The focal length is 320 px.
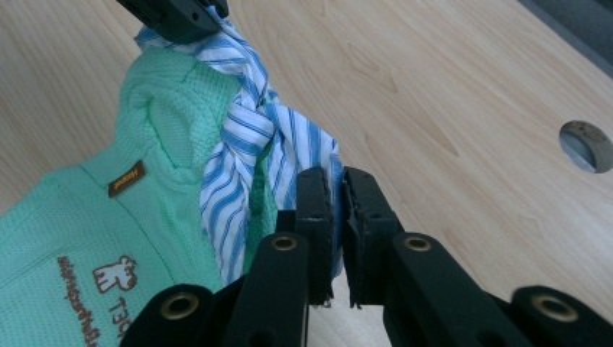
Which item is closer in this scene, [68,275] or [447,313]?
[447,313]

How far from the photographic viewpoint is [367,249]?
73mm

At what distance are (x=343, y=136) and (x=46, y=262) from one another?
21.1cm

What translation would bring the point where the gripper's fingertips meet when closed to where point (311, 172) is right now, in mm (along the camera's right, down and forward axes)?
(-7, -7, -23)

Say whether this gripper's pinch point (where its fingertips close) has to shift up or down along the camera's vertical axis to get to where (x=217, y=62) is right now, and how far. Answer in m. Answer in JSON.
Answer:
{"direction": "up", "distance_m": 0.048}

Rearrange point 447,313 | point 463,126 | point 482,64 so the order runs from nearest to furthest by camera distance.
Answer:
point 447,313 → point 463,126 → point 482,64

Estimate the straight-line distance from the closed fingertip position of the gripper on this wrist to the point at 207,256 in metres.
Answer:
0.115

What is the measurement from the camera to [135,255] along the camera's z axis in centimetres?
19.7

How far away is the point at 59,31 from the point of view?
251 mm

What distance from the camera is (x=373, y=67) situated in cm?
27.0

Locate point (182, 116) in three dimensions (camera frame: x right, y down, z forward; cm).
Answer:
(-5.3, -2.5, 13.6)

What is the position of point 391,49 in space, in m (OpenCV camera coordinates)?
(0.076, -0.110, 0.279)

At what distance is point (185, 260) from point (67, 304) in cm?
7.0

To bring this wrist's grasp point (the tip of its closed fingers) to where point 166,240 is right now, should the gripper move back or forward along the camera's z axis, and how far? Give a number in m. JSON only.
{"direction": "forward", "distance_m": 0.087}

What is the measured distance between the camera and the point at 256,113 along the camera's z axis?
0.324 feet

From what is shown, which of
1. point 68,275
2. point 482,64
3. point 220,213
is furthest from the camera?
point 482,64

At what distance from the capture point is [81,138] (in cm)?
22.1

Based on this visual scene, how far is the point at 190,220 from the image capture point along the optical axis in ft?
0.629

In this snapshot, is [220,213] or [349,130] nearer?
[220,213]

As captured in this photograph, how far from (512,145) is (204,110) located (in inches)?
9.69

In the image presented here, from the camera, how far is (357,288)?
7.7 centimetres

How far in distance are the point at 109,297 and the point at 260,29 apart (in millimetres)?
230

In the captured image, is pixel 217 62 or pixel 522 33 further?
pixel 522 33

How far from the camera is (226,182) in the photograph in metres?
0.100

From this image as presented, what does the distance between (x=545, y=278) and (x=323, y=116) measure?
0.196 m

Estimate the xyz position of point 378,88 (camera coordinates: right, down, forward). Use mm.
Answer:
(60, -70, 262)

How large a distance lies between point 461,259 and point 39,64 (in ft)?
1.127
